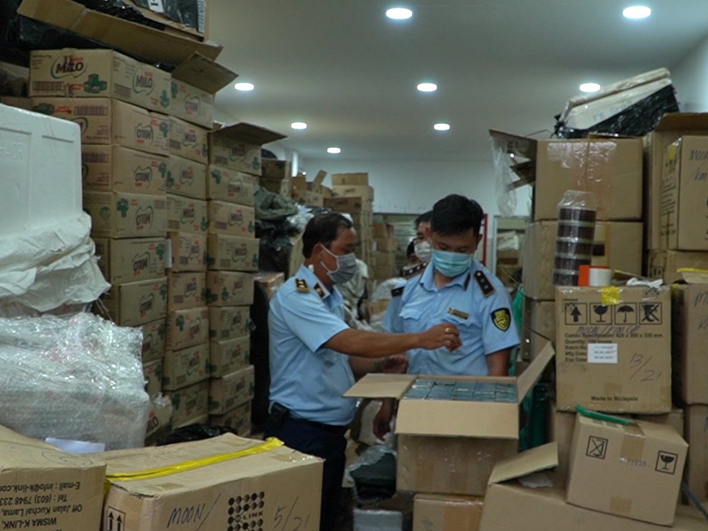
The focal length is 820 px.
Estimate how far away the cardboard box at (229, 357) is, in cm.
410.5
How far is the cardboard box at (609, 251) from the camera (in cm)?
255.7
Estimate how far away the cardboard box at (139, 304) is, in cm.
299.4
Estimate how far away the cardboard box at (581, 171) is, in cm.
253.7
